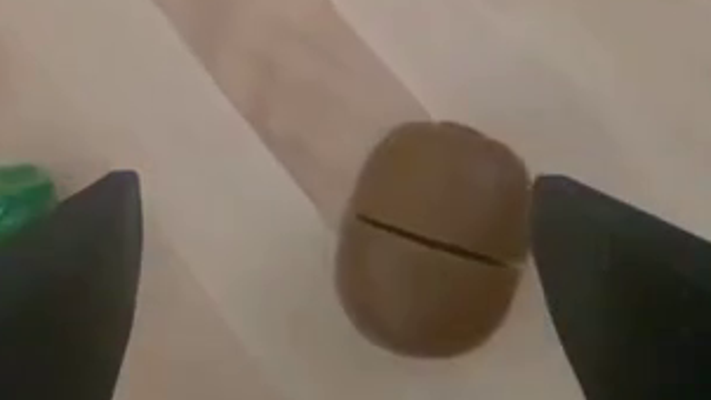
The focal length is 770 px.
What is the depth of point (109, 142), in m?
0.261
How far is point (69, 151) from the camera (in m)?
0.264
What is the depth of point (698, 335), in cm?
7.2
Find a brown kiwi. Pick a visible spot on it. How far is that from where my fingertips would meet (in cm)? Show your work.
Where the fingertips would meet: at (352, 220), depth ≈ 10.9 cm
Brown kiwi: at (434, 236), depth ≈ 19.3 cm
Forward = object depth − fingertip depth = 19.3 − 10.9 = 8.4 cm
Right of the fingertips ≈ 2.9 cm
Down from the fingertips ≈ 1.9 cm
Distance = √(forward² + right² + down²) = √(8.4² + 2.9² + 1.9²) = 9.1 cm
